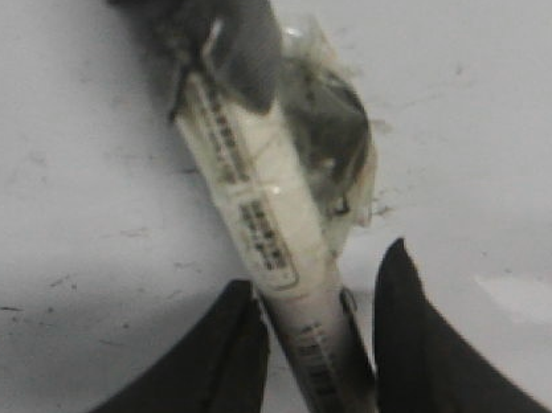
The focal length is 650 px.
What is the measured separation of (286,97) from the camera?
10.2 centimetres

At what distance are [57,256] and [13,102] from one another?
1.35 inches

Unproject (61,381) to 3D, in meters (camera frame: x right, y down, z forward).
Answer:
(-0.050, 0.041, 0.159)

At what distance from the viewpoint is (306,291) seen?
0.354 feet

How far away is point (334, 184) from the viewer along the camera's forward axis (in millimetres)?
110

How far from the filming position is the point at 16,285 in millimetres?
147

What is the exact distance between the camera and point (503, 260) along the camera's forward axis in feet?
0.436

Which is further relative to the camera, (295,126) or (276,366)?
(276,366)

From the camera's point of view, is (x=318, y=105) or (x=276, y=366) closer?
(x=318, y=105)

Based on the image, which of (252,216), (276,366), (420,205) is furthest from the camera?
(276,366)

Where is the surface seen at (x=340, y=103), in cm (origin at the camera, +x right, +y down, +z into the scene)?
(1.1, -1.7, 10.7)

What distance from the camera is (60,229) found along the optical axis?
0.139m

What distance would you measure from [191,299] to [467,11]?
3.25 inches

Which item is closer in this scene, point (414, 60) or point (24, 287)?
point (414, 60)

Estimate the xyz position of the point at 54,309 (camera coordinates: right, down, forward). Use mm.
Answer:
(-48, 22, 149)

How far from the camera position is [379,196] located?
0.128 m

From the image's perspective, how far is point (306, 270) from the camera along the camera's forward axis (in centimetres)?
10.7

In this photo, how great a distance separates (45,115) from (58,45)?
0.014 m

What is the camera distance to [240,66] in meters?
0.089

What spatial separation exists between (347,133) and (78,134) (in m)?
0.053

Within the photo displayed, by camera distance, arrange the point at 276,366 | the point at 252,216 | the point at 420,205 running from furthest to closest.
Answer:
the point at 276,366 > the point at 420,205 > the point at 252,216
